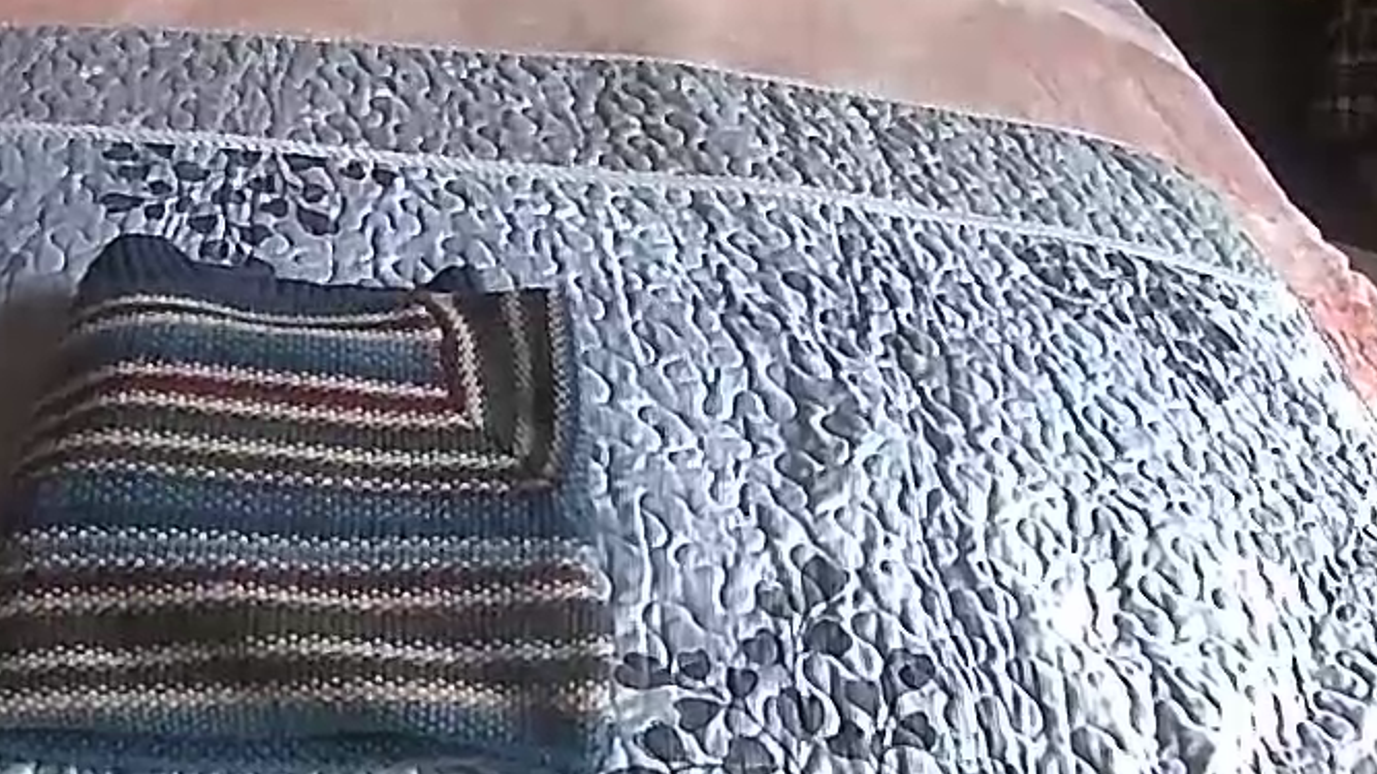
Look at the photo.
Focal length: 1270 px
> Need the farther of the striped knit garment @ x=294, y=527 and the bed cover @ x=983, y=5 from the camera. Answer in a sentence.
The bed cover is farther.
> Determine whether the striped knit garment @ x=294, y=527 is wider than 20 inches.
No
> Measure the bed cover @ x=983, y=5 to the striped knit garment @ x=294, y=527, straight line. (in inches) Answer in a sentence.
It comes to 38.5 inches.
